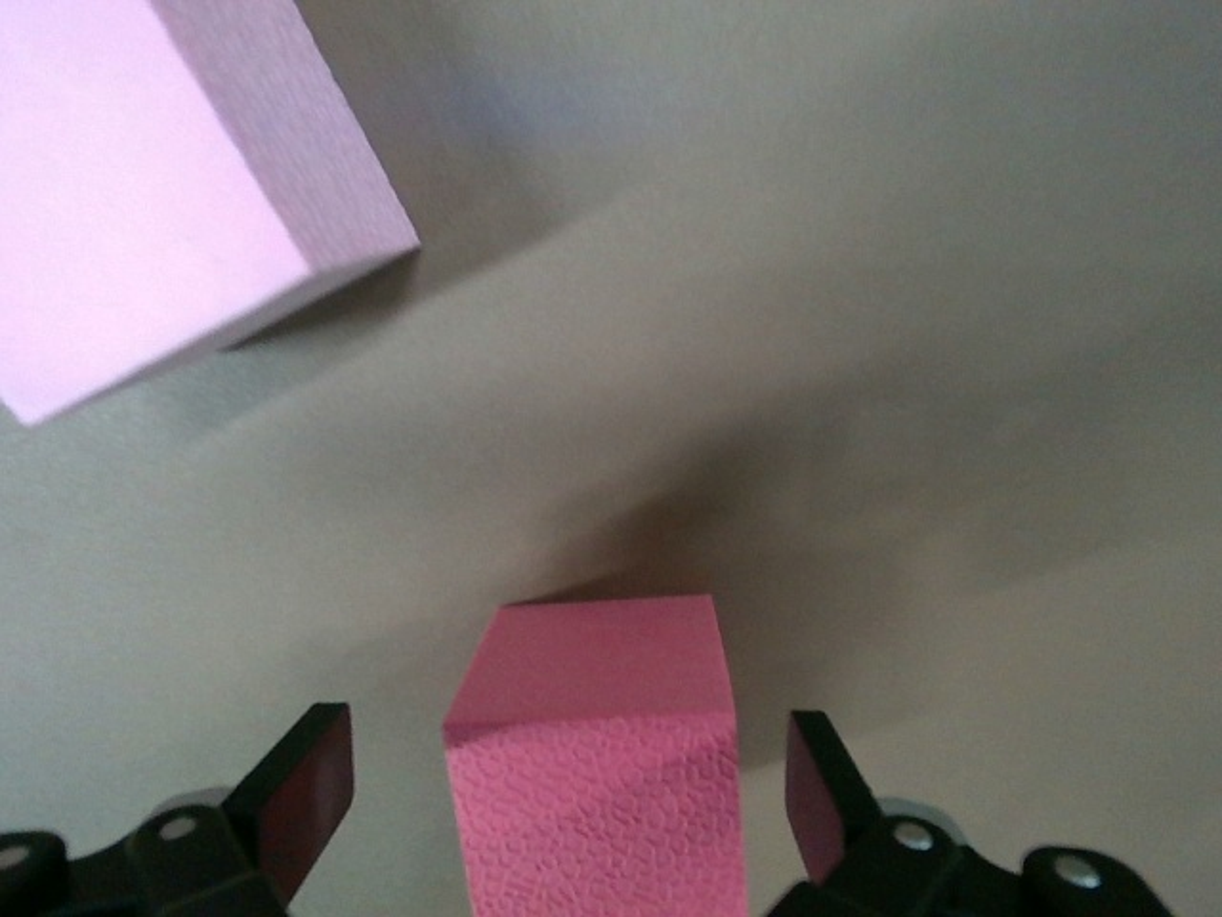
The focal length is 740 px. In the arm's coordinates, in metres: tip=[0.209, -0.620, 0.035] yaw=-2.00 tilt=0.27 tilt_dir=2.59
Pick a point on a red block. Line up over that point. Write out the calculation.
Red block: pixel (594, 753)
Where the gripper would land: (570, 746)
Gap right in the picture ≈ 0.006 m
Gap up in the picture ≈ 0.017 m
Picture right, in the arm's axes = (cos(yaw), sin(yaw)) = (cos(-2.00), sin(-2.00)) = (-0.416, -0.909)
Picture up, in the arm's axes = (-sin(yaw), cos(yaw)) = (0.909, -0.416)
Move = gap right × picture right + gap up × picture up = 0.006 × (-0.416, -0.909) + 0.017 × (0.909, -0.416) = (0.013, -0.013) m
Goal = tip + move = (0.209, -0.620) + (0.013, -0.013) = (0.222, -0.633) m
Length of the move = √(0.013² + (-0.013)²) = 0.018 m
Lined up before the move (within 0.02 m)? 0.018 < 0.02, so yes
